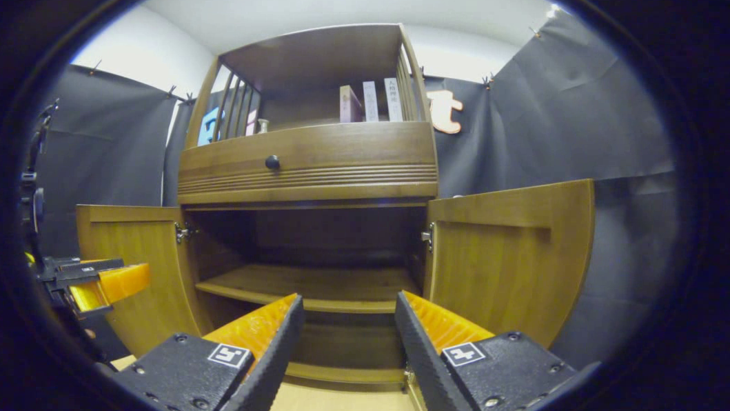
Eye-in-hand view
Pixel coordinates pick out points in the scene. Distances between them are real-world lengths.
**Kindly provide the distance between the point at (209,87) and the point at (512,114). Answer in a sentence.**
It's about 124 centimeters.

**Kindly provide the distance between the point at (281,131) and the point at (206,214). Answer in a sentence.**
It's about 32 centimeters.

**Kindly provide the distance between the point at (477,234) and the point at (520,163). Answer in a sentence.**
It's about 91 centimeters.

